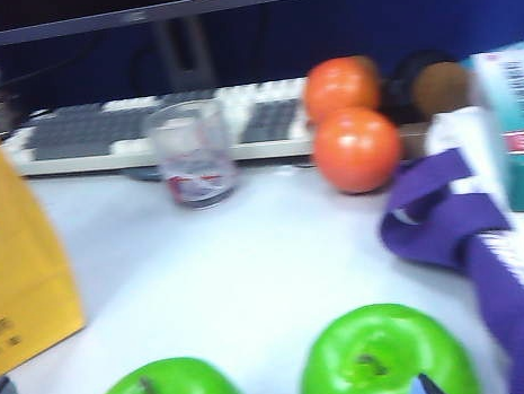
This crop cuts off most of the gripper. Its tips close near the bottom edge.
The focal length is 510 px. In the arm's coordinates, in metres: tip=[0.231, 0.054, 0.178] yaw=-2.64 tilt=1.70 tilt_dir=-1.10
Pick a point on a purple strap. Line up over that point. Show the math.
Purple strap: at (434, 225)
Spot straight below the gripper: below the picture
Error right in the picture: about 0.098 m
Error up in the picture: about 0.226 m
Picture right, in the arm's axes = (cos(yaw), sin(yaw)) = (cos(-2.64), sin(-2.64)) = (-0.877, -0.481)
Picture up, in the arm's axes = (-sin(yaw), cos(yaw)) = (0.481, -0.877)
Move = error right * picture right + error up * picture up = 0.098 * (-0.877, -0.481) + 0.226 * (0.481, -0.877) = (0.023, -0.245) m
Goal = tip + move = (0.231, 0.054) + (0.023, -0.245) = (0.254, -0.191) m
Length of the move = sqrt(0.023^2 + (-0.245)^2) = 0.246 m
Lined up already (within 0.02 m)? 0.246 >= 0.02, so no
